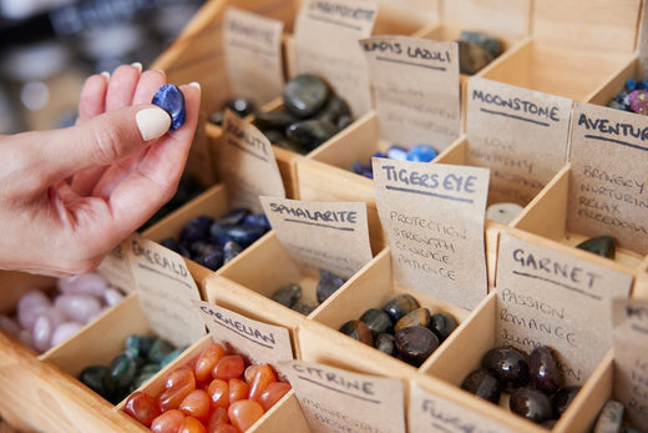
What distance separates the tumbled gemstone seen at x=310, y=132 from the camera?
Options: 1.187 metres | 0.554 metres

0.554 metres

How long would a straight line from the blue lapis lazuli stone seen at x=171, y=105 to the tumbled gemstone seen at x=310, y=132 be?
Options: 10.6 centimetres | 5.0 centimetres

10.6 centimetres

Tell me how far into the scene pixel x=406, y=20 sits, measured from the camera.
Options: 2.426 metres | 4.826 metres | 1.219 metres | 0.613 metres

0.613 metres

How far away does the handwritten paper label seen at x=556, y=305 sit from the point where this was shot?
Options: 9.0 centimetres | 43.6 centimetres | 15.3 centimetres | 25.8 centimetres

43.6 centimetres

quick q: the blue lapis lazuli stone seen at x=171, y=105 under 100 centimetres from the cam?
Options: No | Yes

Yes

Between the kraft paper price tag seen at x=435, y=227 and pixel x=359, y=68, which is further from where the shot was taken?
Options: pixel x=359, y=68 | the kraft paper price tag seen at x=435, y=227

pixel x=359, y=68

